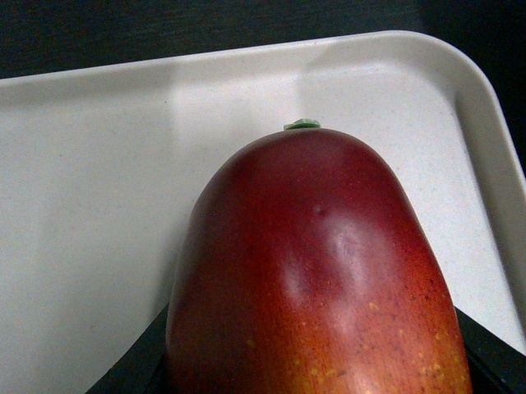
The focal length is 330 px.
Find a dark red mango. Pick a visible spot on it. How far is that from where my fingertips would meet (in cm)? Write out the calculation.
Where the fingertips would meet: at (300, 279), depth ≈ 10.0 cm
Dark red mango: at (316, 272), depth ≈ 6.0 cm
Ahead = object depth − fingertip depth = 6.0 − 10.0 = -4.0 cm
Right of the fingertips ≈ 0.0 cm
Down from the fingertips ≈ -1.0 cm
Distance = √(ahead² + right² + down²) = √((-4.0)² + 0.0² + (-1.0)²) = 4.1 cm
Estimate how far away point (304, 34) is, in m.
0.131
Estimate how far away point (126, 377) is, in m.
0.062
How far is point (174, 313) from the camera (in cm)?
6.8
